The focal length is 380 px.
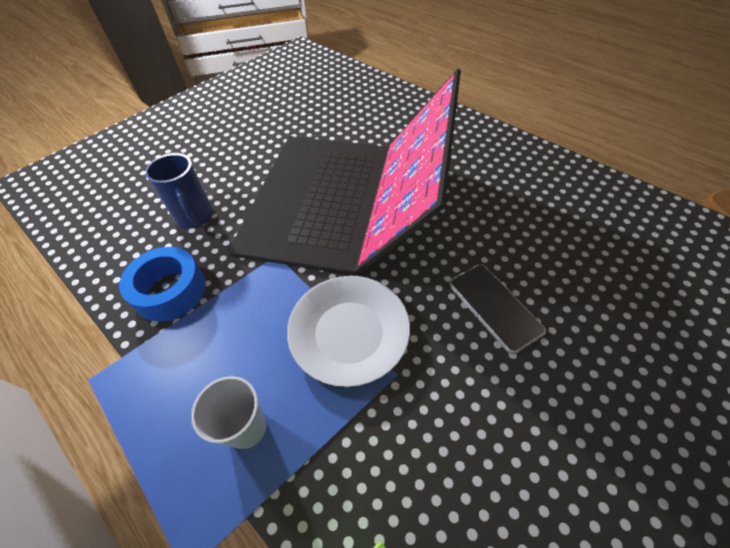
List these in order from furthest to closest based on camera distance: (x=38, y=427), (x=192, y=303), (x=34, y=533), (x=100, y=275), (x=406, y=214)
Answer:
(x=38, y=427)
(x=34, y=533)
(x=100, y=275)
(x=192, y=303)
(x=406, y=214)

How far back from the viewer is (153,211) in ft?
2.474

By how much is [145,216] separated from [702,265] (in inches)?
40.14

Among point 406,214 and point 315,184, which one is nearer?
point 406,214

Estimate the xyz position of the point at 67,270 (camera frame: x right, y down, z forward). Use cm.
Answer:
(-52.8, -0.7, 67.4)

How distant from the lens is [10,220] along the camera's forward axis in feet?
5.214

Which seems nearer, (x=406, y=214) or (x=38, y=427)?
(x=406, y=214)

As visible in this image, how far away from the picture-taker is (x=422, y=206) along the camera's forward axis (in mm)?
525

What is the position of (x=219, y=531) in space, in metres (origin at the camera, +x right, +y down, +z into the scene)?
(-0.170, 0.300, 0.442)

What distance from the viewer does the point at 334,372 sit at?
1.760ft

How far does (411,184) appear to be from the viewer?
604mm

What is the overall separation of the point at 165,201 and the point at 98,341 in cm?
86.3

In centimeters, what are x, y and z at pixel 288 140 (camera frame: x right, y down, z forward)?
(-17.5, -30.1, 85.9)

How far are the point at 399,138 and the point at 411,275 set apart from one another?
1.035 feet

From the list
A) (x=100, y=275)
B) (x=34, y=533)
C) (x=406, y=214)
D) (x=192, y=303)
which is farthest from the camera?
(x=34, y=533)

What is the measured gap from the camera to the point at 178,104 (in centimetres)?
97.9

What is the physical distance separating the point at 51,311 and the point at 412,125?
1388 mm

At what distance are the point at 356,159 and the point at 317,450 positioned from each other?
0.577 meters

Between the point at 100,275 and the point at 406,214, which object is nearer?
the point at 406,214

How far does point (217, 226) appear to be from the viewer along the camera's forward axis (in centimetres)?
72.7

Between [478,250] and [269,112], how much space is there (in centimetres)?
63.2

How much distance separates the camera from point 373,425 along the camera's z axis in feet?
1.671

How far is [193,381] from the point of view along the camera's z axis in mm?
547
